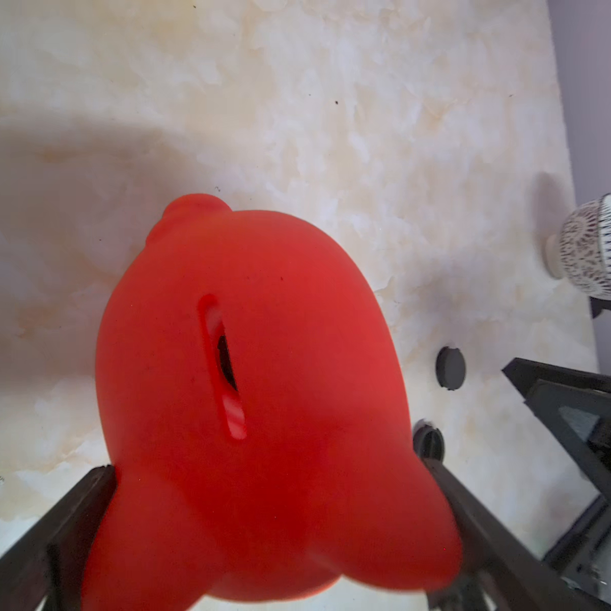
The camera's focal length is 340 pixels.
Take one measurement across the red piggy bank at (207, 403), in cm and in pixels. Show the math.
True span: about 8.2 cm
Endpoints: (99, 403), (406, 403)
Span in the image = 406 - 99 = 307 px
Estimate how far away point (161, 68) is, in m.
0.192
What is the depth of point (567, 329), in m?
0.441
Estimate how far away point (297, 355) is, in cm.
8.1
